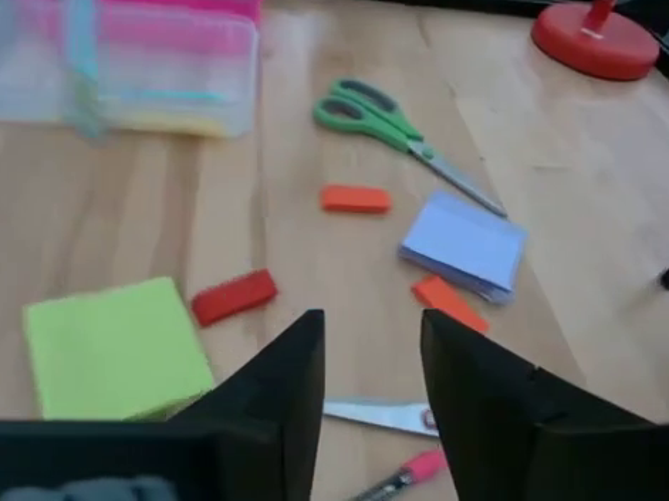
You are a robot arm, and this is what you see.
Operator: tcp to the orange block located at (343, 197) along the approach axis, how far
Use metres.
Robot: The axial distance from the jaws to the orange block located at (343, 197) is 0.229m.
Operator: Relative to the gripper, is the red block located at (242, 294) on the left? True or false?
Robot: True
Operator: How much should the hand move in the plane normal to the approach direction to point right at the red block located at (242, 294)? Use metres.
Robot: To line the gripper up with the red block located at (242, 294) in its own frame, it should move 0.060m to the left and 0.064m down.
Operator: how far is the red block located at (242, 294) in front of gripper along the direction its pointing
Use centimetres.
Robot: Only counting the approach direction, the red block located at (242, 294) is forward of the fingertip plane by 14.7cm.
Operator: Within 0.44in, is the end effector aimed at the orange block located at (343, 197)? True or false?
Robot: False
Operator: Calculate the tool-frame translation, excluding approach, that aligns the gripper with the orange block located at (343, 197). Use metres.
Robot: The sideways and vertical offset from the gripper's axis to the orange block located at (343, 197) is 0.001m to the right and 0.027m down.
